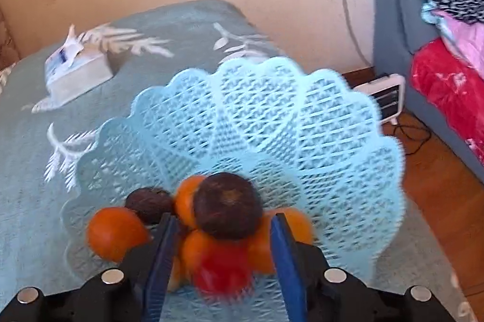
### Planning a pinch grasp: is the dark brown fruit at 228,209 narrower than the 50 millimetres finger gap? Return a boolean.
True

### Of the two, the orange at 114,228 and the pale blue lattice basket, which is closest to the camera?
The orange

